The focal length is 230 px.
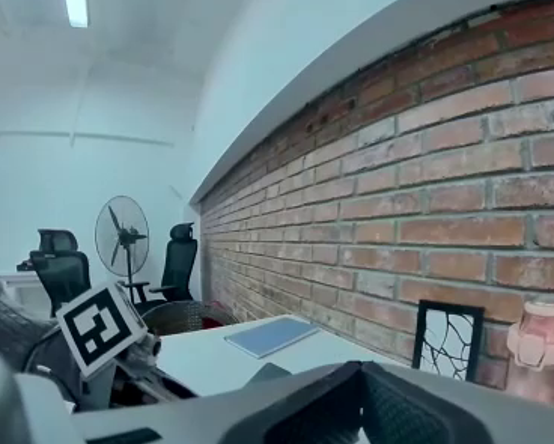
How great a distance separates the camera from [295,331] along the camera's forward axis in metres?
0.58

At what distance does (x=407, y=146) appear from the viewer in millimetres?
395

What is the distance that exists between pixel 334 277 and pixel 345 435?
20.36 inches

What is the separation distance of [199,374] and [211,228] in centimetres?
183.8

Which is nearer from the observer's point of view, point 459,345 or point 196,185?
point 459,345

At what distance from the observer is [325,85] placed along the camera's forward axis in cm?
58.2

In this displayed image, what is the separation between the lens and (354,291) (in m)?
0.50

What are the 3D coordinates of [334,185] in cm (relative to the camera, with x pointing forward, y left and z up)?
(59.7, -15.1, 10.0)

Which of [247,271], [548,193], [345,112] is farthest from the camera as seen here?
[247,271]

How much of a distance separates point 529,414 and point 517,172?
0.35m

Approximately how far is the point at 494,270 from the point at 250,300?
109.4 centimetres

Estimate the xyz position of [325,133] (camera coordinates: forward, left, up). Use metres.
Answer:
(0.659, -0.134, 0.269)

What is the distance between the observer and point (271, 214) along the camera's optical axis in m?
0.95

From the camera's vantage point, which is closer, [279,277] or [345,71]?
[345,71]

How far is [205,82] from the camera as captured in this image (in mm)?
2835

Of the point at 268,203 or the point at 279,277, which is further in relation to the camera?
the point at 268,203

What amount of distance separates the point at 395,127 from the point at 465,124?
0.525 ft

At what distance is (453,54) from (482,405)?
541 millimetres

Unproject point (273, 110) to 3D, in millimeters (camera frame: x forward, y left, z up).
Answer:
(758, 27, 372)

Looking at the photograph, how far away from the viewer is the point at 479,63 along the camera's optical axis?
25.6cm

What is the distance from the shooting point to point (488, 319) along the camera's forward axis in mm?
218

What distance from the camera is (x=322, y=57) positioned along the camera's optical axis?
47.8 cm

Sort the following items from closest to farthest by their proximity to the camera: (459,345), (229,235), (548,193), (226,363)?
1. (548,193)
2. (459,345)
3. (226,363)
4. (229,235)
